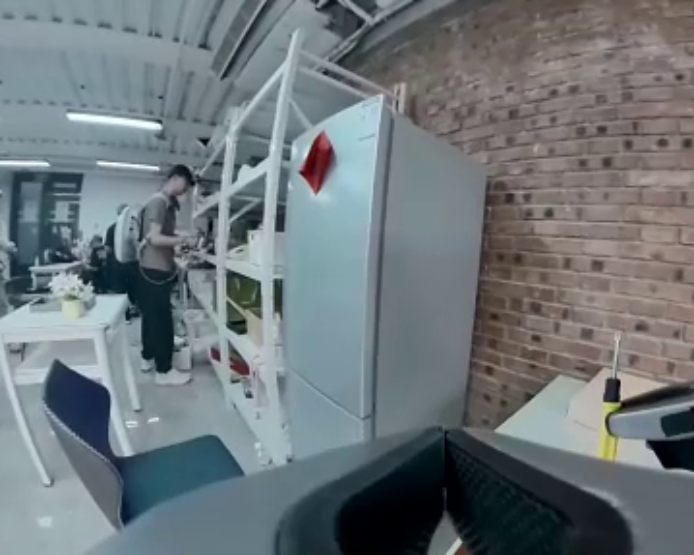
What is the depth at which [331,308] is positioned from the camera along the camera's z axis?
84.5cm

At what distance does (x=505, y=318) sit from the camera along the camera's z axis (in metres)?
0.990

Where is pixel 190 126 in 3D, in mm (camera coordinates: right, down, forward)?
(-2396, -2165, 4072)

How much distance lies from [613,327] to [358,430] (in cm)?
85.5

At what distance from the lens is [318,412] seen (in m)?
0.953

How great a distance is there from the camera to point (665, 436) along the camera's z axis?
127mm

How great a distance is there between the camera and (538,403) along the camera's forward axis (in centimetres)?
64.1

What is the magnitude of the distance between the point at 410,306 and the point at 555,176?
0.696 m

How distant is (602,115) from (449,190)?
2.004ft

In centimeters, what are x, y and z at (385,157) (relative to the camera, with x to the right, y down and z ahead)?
(8.7, -30.3, 70.8)

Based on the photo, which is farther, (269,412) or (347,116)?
(269,412)

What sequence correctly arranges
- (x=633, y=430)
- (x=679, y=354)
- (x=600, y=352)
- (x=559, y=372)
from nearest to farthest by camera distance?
(x=633, y=430) → (x=679, y=354) → (x=600, y=352) → (x=559, y=372)

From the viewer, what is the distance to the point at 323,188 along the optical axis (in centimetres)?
87.4

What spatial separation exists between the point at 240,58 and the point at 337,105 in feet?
4.820

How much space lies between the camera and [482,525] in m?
0.065

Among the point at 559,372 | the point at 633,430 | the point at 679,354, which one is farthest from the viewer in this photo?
the point at 559,372

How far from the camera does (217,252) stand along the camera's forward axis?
6.477ft

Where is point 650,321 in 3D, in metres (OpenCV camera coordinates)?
(0.887, 0.133, 0.557)

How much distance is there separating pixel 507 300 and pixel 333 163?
784 mm

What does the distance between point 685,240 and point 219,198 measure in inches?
98.88

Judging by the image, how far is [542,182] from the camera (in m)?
0.857

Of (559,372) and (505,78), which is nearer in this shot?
(559,372)

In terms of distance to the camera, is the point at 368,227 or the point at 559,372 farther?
the point at 559,372
